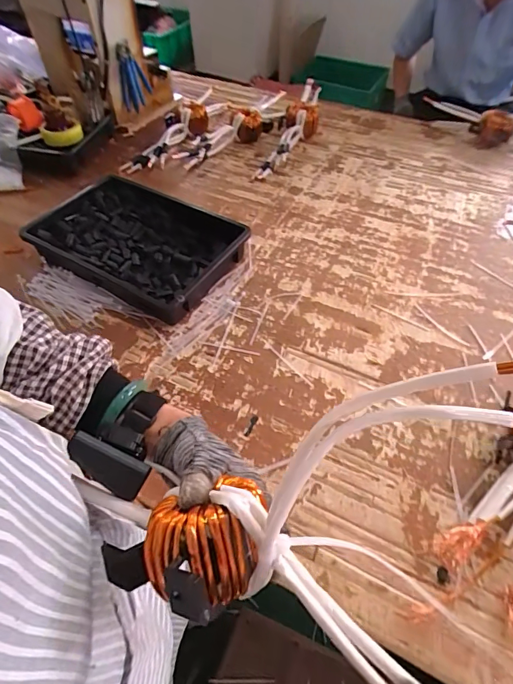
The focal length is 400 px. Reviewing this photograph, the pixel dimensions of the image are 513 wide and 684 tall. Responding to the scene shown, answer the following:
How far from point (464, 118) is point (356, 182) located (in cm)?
39.6

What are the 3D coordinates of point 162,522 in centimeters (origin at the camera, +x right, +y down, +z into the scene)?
(-6.3, 12.0, 26.5)

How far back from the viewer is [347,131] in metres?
1.165

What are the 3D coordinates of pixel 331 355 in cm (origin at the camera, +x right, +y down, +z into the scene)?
(12.1, 2.2, 64.7)

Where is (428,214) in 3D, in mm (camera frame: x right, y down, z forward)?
(382, -283, 887)

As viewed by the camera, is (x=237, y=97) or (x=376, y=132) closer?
(x=376, y=132)

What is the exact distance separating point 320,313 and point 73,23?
3.463 feet

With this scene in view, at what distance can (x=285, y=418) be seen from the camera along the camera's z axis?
0.576 metres

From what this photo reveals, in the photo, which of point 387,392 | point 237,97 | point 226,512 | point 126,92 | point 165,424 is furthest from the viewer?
point 237,97

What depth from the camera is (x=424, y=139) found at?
108.6cm

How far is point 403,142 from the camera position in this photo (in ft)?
3.553

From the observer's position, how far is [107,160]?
1062 millimetres

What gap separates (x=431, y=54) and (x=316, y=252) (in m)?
1.034

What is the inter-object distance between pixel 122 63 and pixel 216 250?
0.725 meters

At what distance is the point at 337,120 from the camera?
1.183 m

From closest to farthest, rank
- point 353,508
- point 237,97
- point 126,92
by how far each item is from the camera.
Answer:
point 353,508 → point 126,92 → point 237,97

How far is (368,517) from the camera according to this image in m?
0.494

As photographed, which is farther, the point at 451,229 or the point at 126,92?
the point at 126,92

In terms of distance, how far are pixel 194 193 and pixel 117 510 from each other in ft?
2.661

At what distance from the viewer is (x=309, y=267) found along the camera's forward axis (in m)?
0.786

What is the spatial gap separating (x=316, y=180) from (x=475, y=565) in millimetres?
856

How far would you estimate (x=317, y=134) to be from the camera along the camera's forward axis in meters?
1.155

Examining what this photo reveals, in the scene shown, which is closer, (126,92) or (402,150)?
(402,150)
